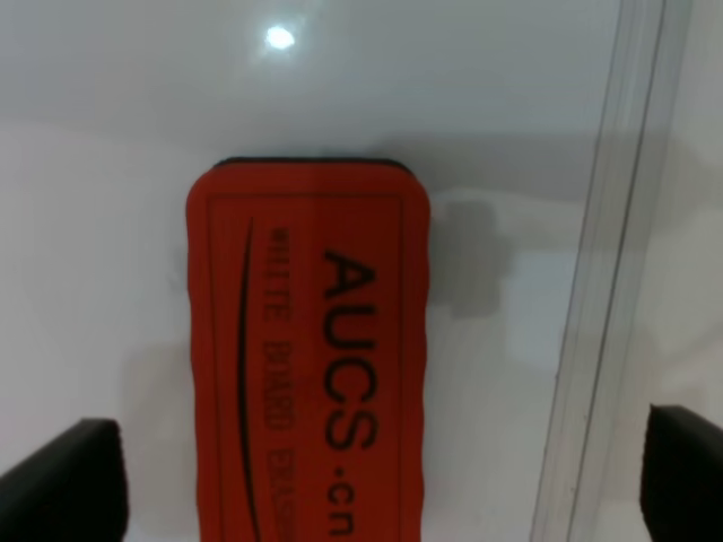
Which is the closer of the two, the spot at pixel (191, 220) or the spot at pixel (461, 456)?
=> spot at pixel (191, 220)
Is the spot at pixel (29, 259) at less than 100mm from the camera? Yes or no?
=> No.
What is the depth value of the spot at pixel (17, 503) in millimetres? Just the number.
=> 88
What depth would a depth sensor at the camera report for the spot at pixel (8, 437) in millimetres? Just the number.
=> 193
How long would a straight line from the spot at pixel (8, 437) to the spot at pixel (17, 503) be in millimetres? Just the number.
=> 119
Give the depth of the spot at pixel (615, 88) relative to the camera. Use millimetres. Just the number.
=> 181
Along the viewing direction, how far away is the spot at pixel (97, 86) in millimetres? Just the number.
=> 175
